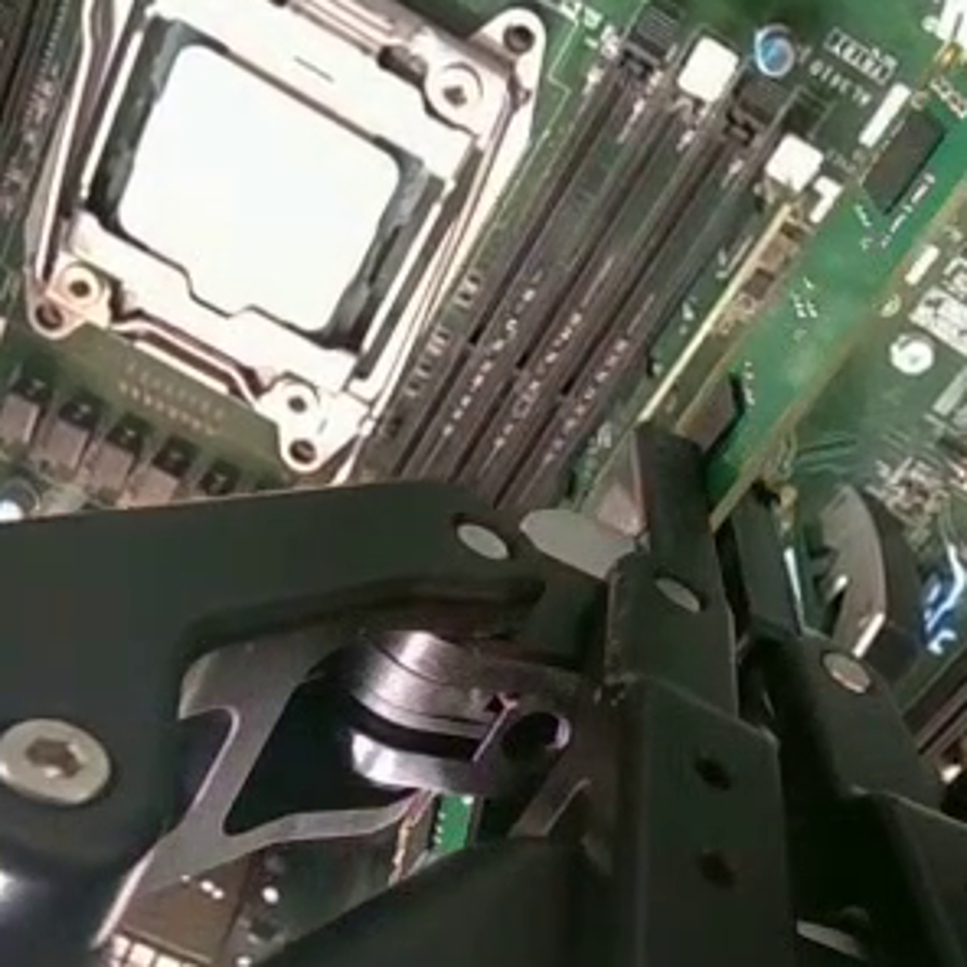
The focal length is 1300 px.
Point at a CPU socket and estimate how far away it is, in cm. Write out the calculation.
Location: (282, 161)
Endpoints: (82, 48), (466, 257)
Span in pixels = √((466 − 82)² + (257 − 48)²) = 437 px
Real span ≈ 7.6 cm
Depth = focal length × real span / span in pixels = 1300 × 7.6 / 437 = 22.6 cm
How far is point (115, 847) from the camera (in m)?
0.072
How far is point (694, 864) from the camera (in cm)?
8.5
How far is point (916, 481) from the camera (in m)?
0.264
